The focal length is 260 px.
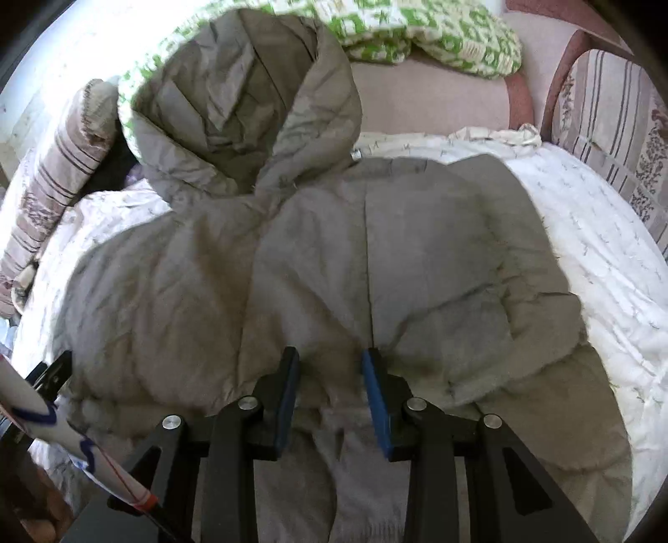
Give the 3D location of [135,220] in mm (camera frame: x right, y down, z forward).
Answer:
(-331, -116, 337)

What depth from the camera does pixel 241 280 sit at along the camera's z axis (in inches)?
5.80

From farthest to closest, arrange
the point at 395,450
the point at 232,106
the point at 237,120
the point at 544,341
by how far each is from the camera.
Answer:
the point at 237,120, the point at 232,106, the point at 544,341, the point at 395,450

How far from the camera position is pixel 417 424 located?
0.066 m

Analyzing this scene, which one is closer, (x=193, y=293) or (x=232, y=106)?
(x=193, y=293)

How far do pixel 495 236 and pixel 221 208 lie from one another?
201mm

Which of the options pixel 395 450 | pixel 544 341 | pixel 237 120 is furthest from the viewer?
pixel 237 120

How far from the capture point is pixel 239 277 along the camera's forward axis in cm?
14.8

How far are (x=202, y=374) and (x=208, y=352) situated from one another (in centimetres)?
1.2

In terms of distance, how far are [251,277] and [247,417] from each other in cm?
9.5

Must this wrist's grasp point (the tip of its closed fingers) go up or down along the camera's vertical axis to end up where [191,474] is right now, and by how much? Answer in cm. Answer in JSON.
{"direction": "down", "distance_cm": 1.8}

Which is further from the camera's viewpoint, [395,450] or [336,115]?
[336,115]

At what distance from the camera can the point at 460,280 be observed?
0.110 metres

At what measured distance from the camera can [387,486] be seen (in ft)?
0.323

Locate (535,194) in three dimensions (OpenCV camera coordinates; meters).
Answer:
(0.259, -0.118, 0.231)

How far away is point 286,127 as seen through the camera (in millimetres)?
242

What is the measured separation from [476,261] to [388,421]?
0.087 meters

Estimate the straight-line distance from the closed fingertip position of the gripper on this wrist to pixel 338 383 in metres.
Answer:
0.017

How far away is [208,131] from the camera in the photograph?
0.793 ft

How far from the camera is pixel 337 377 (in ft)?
0.377

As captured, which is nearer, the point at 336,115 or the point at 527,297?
the point at 527,297

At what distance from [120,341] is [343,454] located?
0.491 feet

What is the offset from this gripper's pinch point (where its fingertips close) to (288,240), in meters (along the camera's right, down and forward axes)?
(-0.027, -0.066, 0.026)

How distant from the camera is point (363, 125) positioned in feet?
1.132

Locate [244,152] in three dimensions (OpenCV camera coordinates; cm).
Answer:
(-11.2, -17.7, 28.8)

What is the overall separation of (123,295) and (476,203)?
0.240 metres

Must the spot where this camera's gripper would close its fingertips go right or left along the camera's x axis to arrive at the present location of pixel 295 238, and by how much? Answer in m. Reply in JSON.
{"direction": "left", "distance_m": 0.022}
